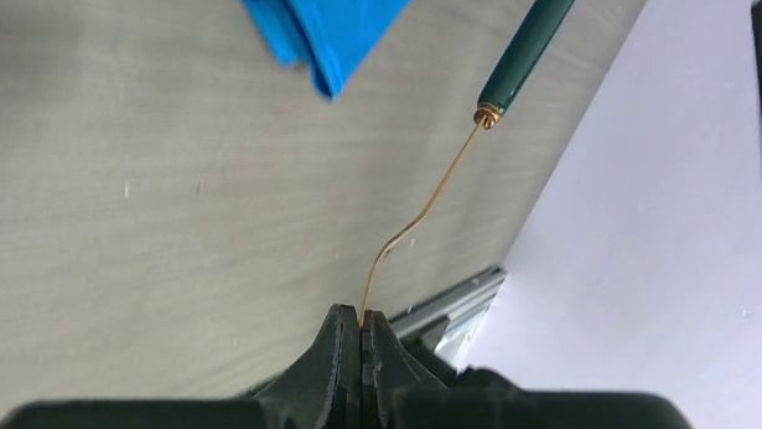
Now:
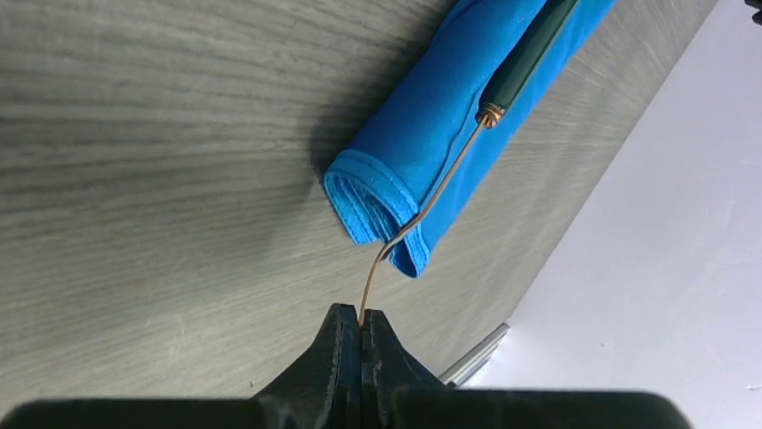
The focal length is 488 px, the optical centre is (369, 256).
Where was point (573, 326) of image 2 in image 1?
[568, 266]
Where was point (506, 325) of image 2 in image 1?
[500, 271]
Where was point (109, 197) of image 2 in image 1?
out of view
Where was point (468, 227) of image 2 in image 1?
[422, 99]
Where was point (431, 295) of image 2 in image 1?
[393, 173]
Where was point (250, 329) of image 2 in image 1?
[187, 112]
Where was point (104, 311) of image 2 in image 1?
[32, 14]
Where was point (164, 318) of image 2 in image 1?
[93, 52]
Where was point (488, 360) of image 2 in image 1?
[483, 308]
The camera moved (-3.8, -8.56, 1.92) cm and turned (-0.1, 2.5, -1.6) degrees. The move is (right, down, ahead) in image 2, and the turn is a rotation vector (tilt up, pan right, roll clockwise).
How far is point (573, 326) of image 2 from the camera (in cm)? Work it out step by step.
Same point in image 1: (568, 266)
Lens distortion: small
Without the rotation = (568, 266) rotated by (0.1, -2.5, 1.6) degrees = (543, 270)
Shift in y = 270 - 326 = -56 px
Pixels from centre = 270 - 256 = 14 px
Depth = (focal length * move down - pixels from centre * move ahead) / shift = (488 * (-8.56) - 14 * 1.92) / (-56) = (-4177.28 - 26.88) / (-56) = -4204.16 / (-56) = 75.1 cm
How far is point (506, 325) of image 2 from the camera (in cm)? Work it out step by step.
Same point in image 1: (500, 271)
Lens distortion: small
Without the rotation = (500, 271) rotated by (0.1, -2.5, 1.6) degrees = (477, 273)
Shift in y = 273 - 325 = -52 px
Pixels from centre = 273 - 256 = 17 px
Depth = (focal length * move down - pixels from centre * move ahead) / shift = (488 * (-8.56) - 17 * 1.92) / (-52) = (-4177.28 - 32.64) / (-52) = -4209.92 / (-52) = 81.0 cm
